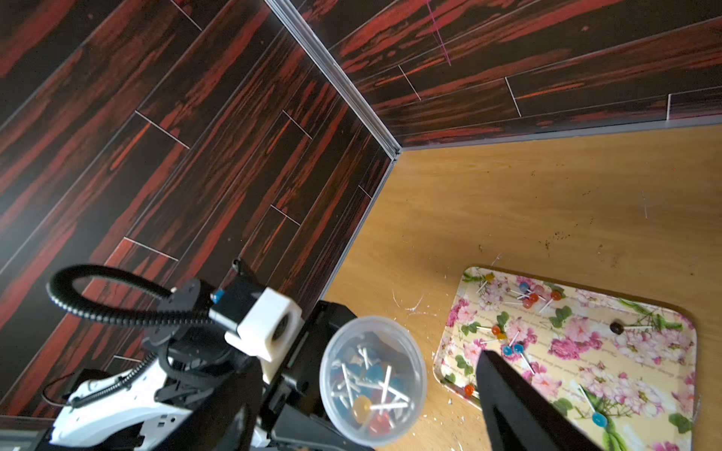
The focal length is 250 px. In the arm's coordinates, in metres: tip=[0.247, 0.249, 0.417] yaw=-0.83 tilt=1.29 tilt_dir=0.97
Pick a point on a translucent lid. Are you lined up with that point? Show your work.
Translucent lid: pixel (372, 376)
Going straight down, the gripper lands at: (423, 389)
Offset right in the image ≈ -0.024 m
Offset up in the image ≈ 0.007 m
Image right, in the arm's axes = (cos(yaw), sin(yaw)) = (cos(-0.83), sin(-0.83)) = (0.675, -0.738)
Image up, in the arm's axes = (-sin(yaw), cos(yaw)) = (0.738, 0.675)
Move = offset right × image right + offset up × image up = -0.024 × (0.675, -0.738) + 0.007 × (0.738, 0.675) = (-0.011, 0.022) m
Target = tip + move = (0.247, 0.249) + (-0.011, 0.022) = (0.236, 0.271) m
Length of the move = √((-0.011)² + 0.022²) = 0.025 m
Lined up (within 0.02 m)? 0.025 ≥ 0.02, so no
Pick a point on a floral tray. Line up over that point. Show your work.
Floral tray: pixel (633, 370)
Going straight down, the gripper lands at: (423, 389)
Offset right in the image ≈ 0.108 m
Offset up in the image ≈ 0.064 m
Image right, in the arm's axes = (cos(yaw), sin(yaw)) = (cos(-0.83), sin(-0.83)) = (0.675, -0.738)
Image up, in the arm's axes = (-sin(yaw), cos(yaw)) = (0.738, 0.675)
Move = offset right × image right + offset up × image up = 0.108 × (0.675, -0.738) + 0.064 × (0.738, 0.675) = (0.120, -0.037) m
Target = tip + move = (0.247, 0.249) + (0.120, -0.037) = (0.367, 0.212) m
Length of the move = √(0.120² + (-0.037)²) = 0.126 m
Lined up already (within 0.02 m)? 0.126 ≥ 0.02, so no
